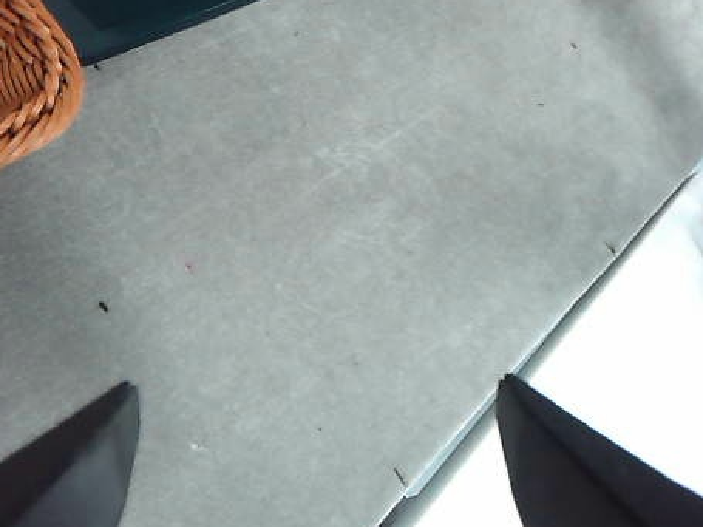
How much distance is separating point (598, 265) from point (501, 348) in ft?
0.342

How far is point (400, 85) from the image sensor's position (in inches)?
16.88

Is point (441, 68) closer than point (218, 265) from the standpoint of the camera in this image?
No

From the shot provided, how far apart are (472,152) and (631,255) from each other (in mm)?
128

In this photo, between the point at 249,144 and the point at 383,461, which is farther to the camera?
the point at 249,144

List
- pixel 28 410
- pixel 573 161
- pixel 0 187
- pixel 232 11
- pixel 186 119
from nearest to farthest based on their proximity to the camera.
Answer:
1. pixel 28 410
2. pixel 0 187
3. pixel 186 119
4. pixel 232 11
5. pixel 573 161

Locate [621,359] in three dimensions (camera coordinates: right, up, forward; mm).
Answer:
(161, -57, 433)

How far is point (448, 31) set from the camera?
466mm

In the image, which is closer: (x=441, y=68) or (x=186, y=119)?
(x=186, y=119)

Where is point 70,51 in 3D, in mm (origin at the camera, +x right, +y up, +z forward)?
(-110, 83, 267)

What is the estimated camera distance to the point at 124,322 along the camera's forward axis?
0.305 meters

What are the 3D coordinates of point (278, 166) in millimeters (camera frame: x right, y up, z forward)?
(-38, 52, 368)

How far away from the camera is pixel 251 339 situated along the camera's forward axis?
32.9 centimetres

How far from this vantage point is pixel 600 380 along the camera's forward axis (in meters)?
0.419

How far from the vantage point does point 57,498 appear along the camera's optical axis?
9.1 centimetres

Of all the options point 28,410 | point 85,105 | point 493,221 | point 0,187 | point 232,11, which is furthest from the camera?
point 493,221

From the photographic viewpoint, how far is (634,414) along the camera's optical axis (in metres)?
0.422

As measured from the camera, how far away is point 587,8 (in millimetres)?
546

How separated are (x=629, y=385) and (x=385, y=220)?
0.178m

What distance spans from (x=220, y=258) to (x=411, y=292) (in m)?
0.107

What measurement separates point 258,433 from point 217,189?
120mm

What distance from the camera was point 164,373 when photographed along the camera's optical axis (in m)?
0.306

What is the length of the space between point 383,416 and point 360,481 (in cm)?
3.3
